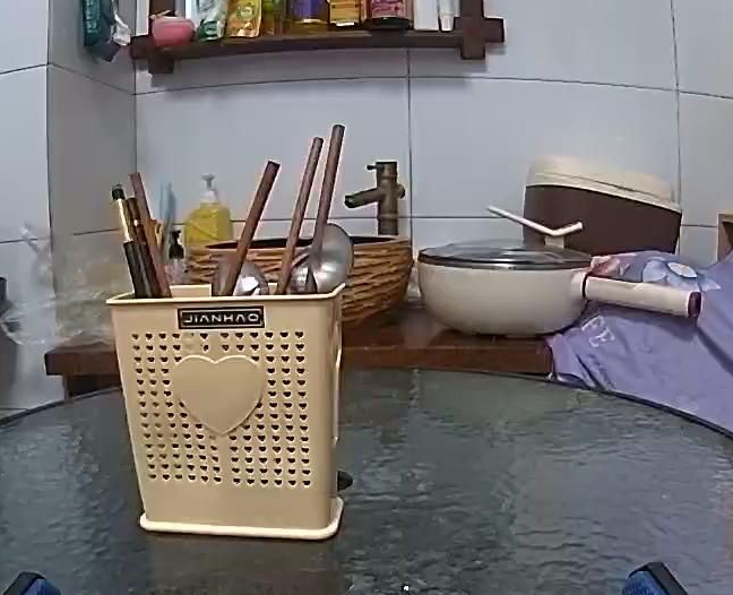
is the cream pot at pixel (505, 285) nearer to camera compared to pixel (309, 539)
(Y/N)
N
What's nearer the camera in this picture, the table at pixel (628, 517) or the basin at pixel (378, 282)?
table
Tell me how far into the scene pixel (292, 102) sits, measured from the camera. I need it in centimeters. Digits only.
142
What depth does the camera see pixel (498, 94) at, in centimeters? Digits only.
140
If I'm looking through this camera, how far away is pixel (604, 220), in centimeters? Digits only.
117
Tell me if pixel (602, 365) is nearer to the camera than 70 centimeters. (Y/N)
N
